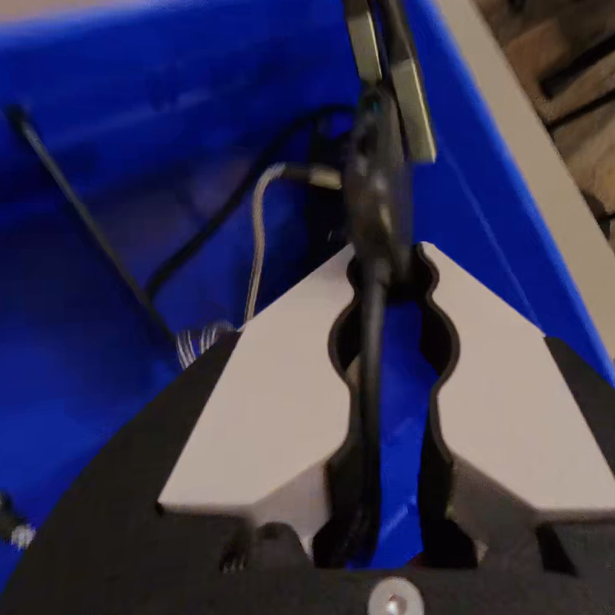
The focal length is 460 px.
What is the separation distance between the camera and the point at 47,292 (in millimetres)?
213

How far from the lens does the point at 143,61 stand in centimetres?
15.3

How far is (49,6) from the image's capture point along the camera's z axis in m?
0.23

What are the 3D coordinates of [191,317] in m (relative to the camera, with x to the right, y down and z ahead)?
(-0.050, 0.004, 0.231)

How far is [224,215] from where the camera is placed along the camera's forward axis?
0.23 metres

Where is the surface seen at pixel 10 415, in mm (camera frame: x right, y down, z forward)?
(-110, 40, 206)

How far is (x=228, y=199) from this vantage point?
0.24 meters

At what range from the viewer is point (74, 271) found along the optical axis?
216 millimetres

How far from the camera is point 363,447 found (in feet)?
0.33

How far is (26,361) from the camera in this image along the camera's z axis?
209 mm

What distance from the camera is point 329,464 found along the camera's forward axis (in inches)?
2.78

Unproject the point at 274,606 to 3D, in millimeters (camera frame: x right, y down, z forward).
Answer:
(-3, 32, 52)
